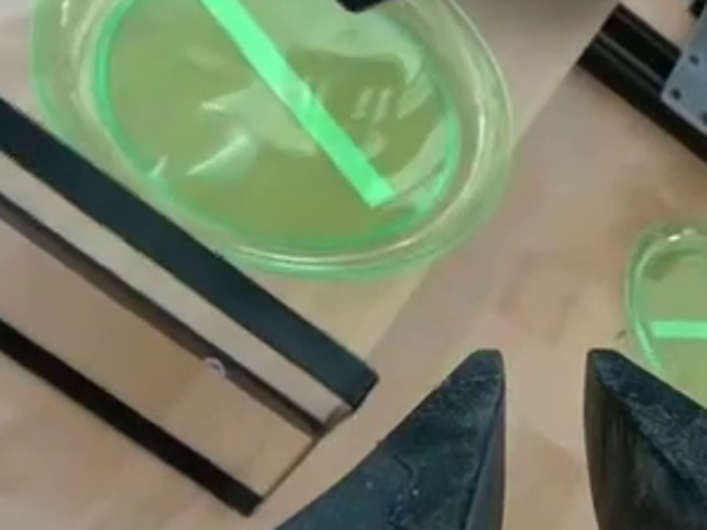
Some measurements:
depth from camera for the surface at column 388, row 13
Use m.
0.301 m
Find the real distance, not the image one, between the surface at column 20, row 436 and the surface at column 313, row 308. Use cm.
16.7 cm
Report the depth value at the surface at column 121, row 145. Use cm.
23.9 cm
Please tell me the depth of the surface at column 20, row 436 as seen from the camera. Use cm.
33.3 cm
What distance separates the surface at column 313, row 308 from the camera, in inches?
9.1 in
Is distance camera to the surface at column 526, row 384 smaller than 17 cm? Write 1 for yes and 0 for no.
0
